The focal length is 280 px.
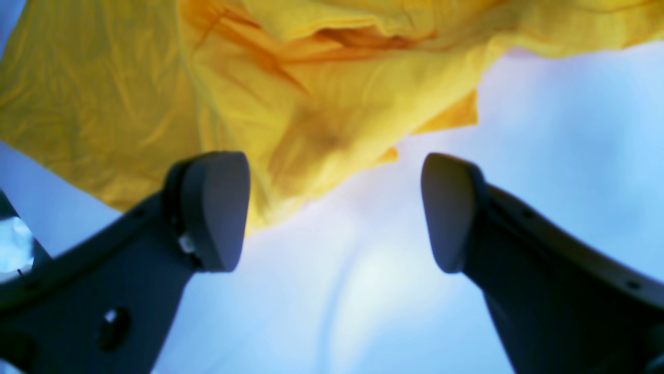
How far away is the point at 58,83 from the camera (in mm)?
289

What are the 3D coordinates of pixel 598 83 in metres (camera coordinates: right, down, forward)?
(0.152, -0.059, 0.160)

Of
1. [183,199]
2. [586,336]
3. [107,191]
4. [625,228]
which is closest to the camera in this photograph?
[586,336]

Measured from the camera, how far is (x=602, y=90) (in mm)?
160

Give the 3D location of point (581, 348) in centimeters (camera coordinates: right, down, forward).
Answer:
(4.5, 2.9, 5.1)

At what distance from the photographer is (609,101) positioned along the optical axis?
15.9 cm

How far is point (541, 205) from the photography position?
6.73 inches

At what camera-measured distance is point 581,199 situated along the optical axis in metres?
0.165

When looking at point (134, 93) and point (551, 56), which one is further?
point (134, 93)

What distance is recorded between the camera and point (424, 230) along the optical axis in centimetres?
19.2

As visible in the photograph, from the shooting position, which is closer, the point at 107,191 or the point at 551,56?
the point at 551,56

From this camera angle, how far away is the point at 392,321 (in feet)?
0.655

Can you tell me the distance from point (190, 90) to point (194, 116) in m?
0.023

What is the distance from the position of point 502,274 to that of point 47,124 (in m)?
0.410

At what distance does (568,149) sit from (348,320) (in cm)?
18.1

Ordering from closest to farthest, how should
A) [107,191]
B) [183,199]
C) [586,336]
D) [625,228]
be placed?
[586,336] → [183,199] → [625,228] → [107,191]

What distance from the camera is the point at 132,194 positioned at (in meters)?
0.245

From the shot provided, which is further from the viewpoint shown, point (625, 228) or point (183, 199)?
point (625, 228)

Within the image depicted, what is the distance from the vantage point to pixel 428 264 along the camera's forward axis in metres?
0.191

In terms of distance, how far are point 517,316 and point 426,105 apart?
120 mm

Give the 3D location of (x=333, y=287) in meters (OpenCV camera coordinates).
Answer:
(0.001, 0.075, 0.213)

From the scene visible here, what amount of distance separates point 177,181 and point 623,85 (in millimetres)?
226

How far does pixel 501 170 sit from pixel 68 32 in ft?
1.378
